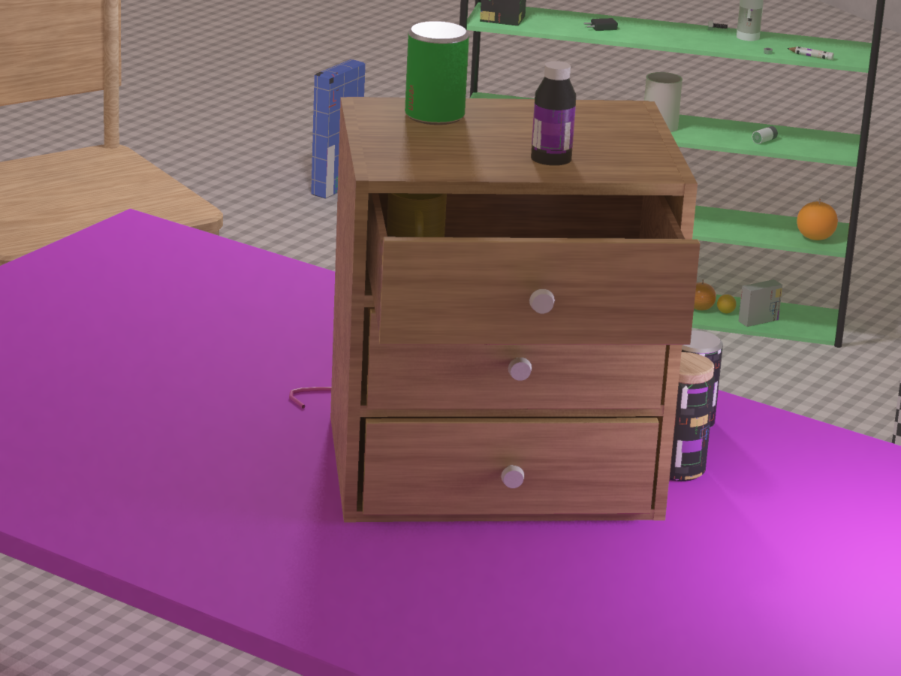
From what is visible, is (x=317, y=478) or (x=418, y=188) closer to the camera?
(x=418, y=188)

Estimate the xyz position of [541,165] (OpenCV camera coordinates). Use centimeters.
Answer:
(10.7, -20.2, 293.3)

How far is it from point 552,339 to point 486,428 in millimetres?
223

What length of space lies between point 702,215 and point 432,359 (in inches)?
89.63

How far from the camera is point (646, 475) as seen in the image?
3.045 metres

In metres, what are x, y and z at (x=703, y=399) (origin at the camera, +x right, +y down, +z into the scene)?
(0.317, 0.077, 3.135)

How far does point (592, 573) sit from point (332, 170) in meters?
2.820

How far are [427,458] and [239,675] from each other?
0.967 meters

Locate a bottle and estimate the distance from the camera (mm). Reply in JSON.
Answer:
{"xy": [554, 116], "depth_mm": 2909}

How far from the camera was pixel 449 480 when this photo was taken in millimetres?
3020

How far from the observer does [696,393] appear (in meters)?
3.126

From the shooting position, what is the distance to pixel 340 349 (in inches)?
122.46

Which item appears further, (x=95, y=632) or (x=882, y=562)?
(x=95, y=632)

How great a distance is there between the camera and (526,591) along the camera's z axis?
2913mm

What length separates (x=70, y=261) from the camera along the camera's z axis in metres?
3.734

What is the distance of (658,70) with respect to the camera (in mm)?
6640

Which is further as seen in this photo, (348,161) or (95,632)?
(95,632)

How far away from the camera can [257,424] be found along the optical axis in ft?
10.731
